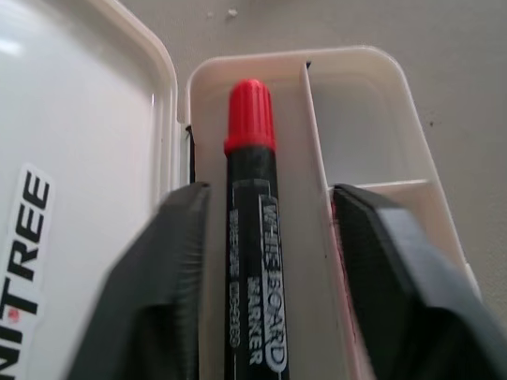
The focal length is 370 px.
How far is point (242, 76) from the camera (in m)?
0.157
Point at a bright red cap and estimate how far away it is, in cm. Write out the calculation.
Position in the image: (249, 119)
Opposite edges: (229, 117), (272, 114)
Apparent span = √((272 − 229)² + (117 − 114)²) = 43 px
Actual span ≈ 1.6 cm
Depth = focal length × actual span / apparent span = 370 × 1.6 / 43 = 13.8 cm
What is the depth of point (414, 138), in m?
0.143
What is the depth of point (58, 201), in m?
0.098
